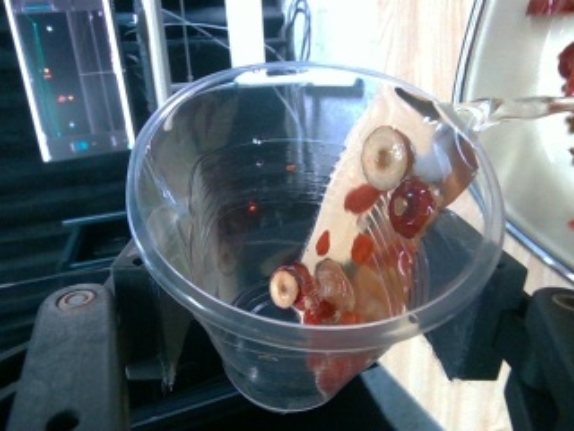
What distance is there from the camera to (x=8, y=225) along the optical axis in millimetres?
1803

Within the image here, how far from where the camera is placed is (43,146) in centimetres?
155.7

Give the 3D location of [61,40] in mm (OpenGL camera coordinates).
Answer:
(-891, 693, -1481)

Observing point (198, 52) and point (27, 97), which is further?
point (198, 52)

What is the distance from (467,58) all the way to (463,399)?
13.37 inches

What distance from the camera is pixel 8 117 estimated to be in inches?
65.75

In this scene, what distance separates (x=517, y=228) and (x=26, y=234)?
2.18 metres

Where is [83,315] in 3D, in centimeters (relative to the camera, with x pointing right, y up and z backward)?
(-3.5, -1.7, -6.4)

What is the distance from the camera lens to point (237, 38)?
1.66 meters

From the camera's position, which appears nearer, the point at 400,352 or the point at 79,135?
the point at 400,352

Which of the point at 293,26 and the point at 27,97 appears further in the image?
the point at 293,26

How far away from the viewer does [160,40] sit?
1.28 meters

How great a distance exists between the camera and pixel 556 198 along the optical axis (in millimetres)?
141

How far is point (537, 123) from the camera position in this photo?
0.15 meters

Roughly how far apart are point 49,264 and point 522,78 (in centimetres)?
221.3

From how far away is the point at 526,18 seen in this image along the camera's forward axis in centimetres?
13.9

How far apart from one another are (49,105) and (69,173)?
39.2cm
